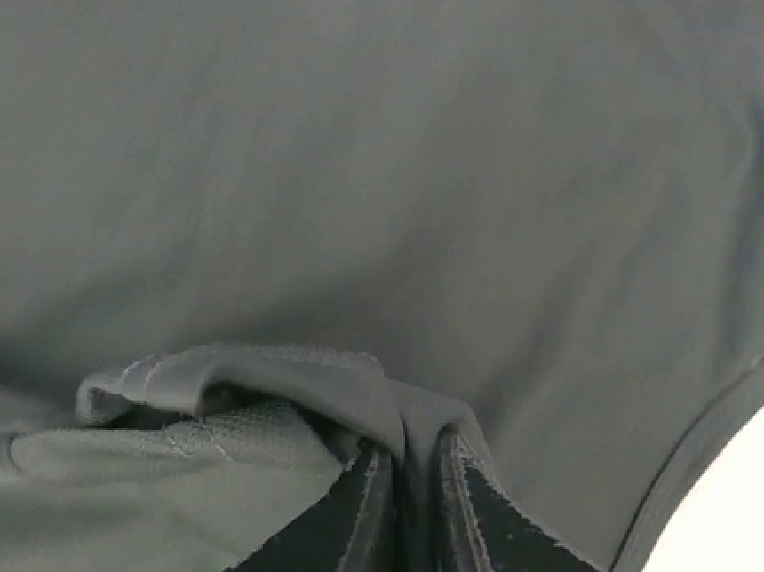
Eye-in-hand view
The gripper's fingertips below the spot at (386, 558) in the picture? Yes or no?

No

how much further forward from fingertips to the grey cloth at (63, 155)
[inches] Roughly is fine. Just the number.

3

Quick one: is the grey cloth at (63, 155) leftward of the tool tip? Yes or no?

Yes

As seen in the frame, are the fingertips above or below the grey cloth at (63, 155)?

Below

